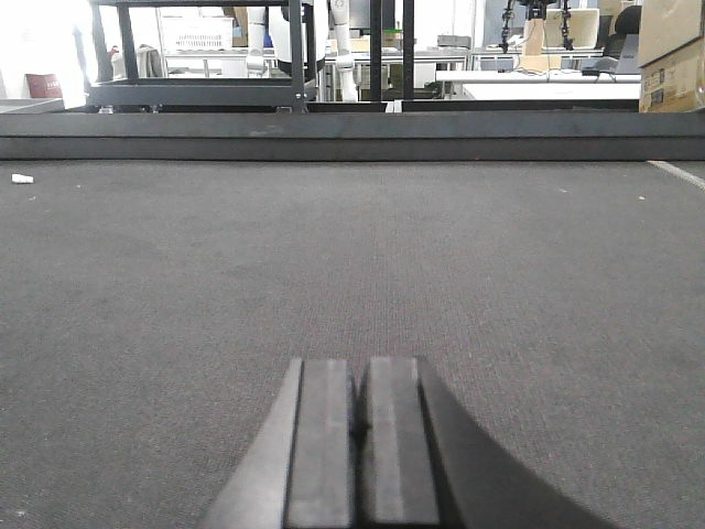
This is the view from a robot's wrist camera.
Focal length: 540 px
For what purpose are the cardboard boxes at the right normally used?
Cardboard boxes are normally used for packing, storing or shipping goods.

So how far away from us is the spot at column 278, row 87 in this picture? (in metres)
About 1.581m.

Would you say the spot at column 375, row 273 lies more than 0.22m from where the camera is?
Yes.

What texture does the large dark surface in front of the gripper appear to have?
A fine, fabric-like texture.

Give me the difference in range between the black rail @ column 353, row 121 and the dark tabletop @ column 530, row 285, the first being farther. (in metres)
0.424m farther.

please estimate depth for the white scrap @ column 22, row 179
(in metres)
Its depth is about 0.838m.

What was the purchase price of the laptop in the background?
The price of the laptop cannot be determined from the photo.

